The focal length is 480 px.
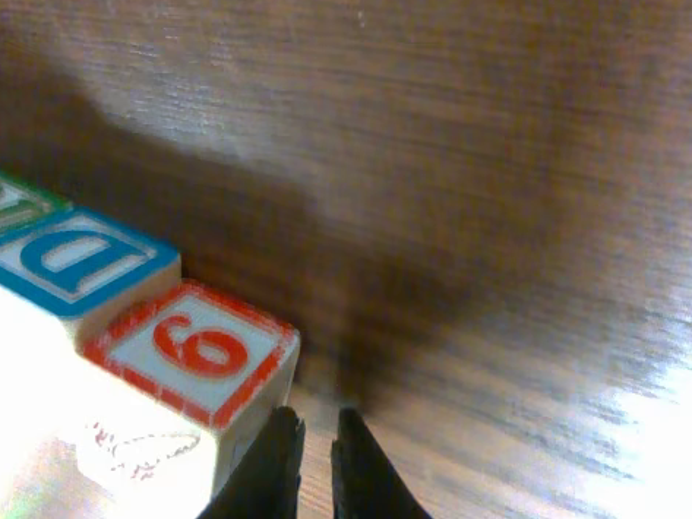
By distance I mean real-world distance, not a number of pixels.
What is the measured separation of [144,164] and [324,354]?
2.06 inches

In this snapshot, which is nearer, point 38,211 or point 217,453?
point 217,453

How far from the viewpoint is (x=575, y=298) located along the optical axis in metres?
0.072

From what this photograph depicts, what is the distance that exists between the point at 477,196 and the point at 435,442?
0.049 metres

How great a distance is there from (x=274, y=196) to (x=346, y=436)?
43 mm

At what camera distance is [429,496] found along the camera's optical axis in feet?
0.322

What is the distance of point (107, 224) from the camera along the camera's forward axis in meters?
0.098

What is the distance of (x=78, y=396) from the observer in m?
0.078

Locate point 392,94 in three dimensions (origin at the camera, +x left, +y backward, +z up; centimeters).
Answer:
(-0.7, -7.0, 2.4)

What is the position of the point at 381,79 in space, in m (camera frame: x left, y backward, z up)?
(-0.005, -0.070, 0.027)

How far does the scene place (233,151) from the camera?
0.275 feet

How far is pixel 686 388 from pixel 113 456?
93 millimetres

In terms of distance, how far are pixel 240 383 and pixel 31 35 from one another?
81mm

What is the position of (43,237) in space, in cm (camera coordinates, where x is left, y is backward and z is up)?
(5.9, -8.8, 0.4)

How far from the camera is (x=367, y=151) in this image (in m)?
0.075

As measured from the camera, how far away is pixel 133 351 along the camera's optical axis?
78 mm

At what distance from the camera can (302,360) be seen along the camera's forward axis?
97 millimetres

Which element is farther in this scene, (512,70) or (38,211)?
(38,211)

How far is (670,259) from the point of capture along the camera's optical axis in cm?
6.6

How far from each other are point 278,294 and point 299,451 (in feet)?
0.097
